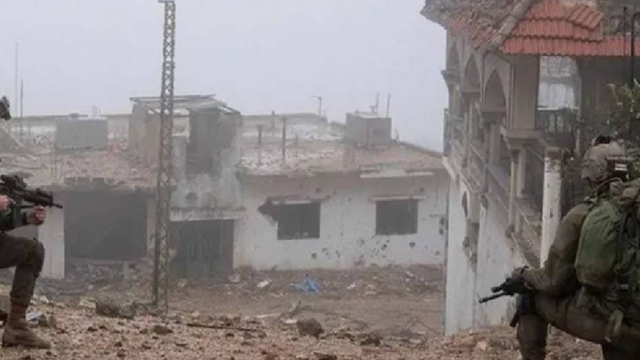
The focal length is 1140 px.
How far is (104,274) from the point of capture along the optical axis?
1172 inches

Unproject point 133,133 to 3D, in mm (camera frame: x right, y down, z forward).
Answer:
(-5380, -1343, 32821)

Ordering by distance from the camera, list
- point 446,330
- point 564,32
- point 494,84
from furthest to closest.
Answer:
1. point 446,330
2. point 494,84
3. point 564,32

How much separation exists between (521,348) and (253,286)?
76.6 ft

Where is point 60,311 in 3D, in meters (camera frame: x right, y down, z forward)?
(-2.43, 1.23, 10.67)

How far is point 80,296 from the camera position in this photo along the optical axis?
27.3 meters

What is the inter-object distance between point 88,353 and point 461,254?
50.4 ft

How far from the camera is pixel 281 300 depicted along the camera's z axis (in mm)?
28555

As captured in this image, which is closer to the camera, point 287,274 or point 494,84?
point 494,84

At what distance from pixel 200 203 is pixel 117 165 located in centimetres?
261

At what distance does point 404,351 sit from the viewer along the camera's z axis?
9561 mm

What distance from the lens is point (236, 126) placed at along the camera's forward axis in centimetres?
3106

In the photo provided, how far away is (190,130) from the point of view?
31.3m

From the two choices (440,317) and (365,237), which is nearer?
(440,317)

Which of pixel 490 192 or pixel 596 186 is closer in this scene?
pixel 596 186

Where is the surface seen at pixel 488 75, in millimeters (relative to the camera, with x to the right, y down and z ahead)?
(2561, -1590, 17402)

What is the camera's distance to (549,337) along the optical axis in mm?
10986

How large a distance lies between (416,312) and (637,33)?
48.8 feet

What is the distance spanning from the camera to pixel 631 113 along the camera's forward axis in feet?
35.5

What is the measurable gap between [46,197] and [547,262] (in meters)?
3.16

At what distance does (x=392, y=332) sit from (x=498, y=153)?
6961mm

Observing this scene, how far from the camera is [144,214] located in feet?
101

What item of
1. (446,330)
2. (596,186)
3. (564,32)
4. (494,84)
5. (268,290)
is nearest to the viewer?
(596,186)
